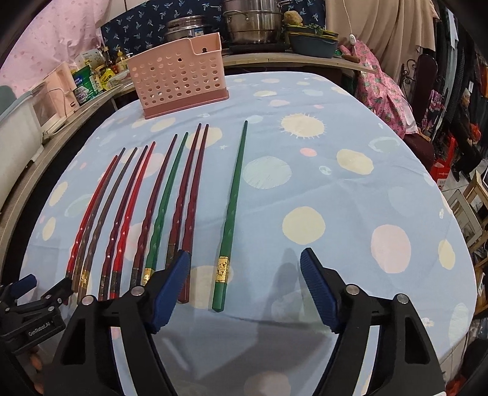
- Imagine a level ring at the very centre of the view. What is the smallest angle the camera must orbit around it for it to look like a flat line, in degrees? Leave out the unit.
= 50
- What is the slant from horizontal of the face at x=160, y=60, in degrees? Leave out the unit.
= 90
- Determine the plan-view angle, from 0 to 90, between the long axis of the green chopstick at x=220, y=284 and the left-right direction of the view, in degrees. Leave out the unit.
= 83
